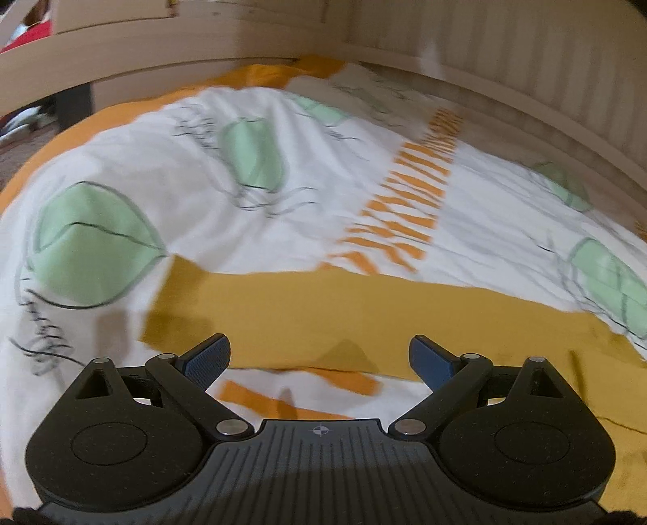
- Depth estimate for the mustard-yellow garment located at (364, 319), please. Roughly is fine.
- 23 cm
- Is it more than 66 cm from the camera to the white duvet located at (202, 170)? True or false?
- False
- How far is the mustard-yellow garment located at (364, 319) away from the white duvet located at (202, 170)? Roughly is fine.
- 23 cm
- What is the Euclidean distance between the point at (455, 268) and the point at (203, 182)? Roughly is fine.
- 29 cm
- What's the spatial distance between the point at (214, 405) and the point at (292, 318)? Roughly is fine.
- 16 cm
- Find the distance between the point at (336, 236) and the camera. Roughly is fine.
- 33 cm
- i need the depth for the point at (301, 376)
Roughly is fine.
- 19 cm
